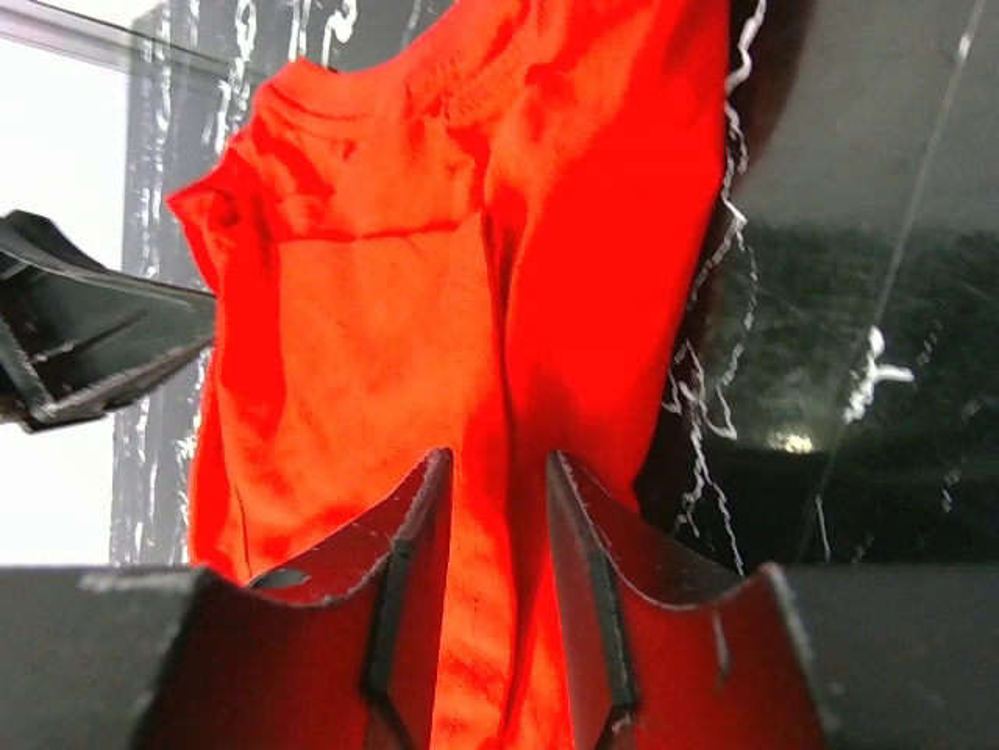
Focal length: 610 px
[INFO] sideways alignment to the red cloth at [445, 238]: Left: 1.5 centimeters
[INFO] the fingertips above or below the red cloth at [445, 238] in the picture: Below
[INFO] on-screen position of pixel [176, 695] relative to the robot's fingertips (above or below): Below
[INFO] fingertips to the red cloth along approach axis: 5.8 centimeters
